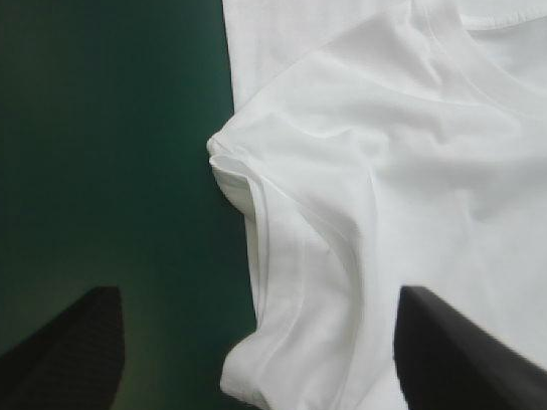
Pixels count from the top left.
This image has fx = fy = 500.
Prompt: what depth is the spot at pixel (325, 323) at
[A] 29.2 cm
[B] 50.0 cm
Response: A

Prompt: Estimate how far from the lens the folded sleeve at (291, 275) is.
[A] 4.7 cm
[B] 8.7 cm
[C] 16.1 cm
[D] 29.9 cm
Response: D

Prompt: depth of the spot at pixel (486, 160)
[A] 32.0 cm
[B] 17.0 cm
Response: A

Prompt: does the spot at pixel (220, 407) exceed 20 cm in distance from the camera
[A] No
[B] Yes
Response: B

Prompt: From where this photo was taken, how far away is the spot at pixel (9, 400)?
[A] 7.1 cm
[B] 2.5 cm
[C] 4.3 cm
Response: A

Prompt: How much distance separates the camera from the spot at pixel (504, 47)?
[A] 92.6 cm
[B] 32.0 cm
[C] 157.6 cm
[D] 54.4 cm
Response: B

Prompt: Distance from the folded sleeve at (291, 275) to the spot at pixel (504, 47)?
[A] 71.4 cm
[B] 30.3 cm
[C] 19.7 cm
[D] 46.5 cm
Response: C

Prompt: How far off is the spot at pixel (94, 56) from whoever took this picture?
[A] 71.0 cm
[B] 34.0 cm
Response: B

